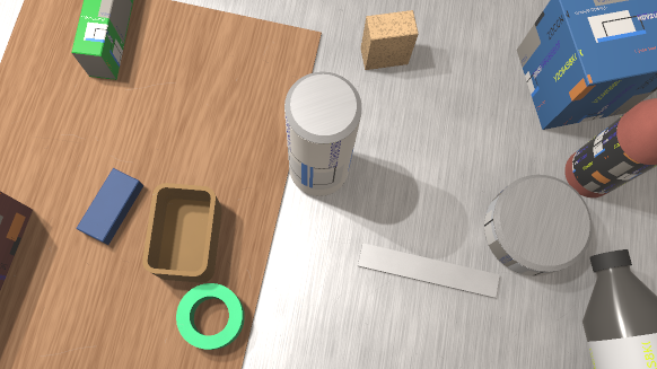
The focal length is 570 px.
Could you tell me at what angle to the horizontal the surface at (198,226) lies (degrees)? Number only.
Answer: 0
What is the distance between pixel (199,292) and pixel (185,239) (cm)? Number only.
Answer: 5.3
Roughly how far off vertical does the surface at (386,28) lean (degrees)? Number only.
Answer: 90
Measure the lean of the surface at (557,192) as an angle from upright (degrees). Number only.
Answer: 90
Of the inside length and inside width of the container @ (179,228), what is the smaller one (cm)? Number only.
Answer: 4.4
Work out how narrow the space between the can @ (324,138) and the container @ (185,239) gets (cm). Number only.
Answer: 6.7
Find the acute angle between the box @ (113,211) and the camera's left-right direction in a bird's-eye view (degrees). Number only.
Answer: 64
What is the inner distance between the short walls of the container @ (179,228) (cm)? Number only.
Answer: 6.7
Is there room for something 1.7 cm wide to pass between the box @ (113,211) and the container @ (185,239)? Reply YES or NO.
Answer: YES
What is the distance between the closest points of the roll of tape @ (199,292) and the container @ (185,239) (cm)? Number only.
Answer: 0.4
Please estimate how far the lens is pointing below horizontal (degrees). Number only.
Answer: 72
